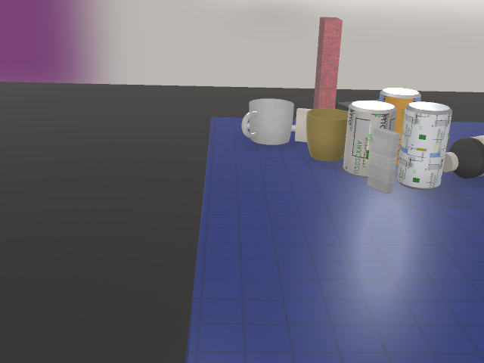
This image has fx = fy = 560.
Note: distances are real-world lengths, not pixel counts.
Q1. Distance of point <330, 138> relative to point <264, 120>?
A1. approx. 14.4 cm

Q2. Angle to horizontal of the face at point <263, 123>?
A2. approx. 87 deg

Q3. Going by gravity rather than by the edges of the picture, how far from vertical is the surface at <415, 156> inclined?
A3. approx. 0 deg

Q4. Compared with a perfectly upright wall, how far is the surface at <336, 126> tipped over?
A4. approx. 1 deg

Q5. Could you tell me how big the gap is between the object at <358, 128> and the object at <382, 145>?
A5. approx. 2.5 cm

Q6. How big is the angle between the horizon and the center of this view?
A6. approx. 21 deg

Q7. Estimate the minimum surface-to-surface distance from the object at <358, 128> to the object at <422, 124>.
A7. approx. 1.7 cm

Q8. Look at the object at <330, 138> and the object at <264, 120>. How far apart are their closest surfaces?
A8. approx. 5.4 cm

